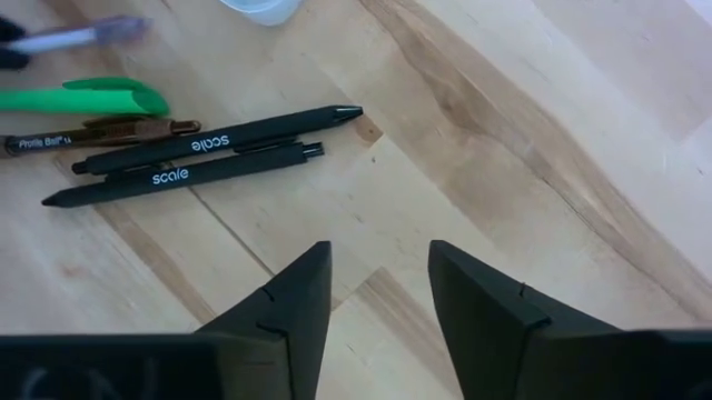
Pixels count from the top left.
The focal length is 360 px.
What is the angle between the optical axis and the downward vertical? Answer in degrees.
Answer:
5
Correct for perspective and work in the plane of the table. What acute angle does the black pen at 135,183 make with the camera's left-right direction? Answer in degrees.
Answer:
10
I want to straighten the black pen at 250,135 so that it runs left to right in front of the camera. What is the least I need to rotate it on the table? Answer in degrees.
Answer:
11
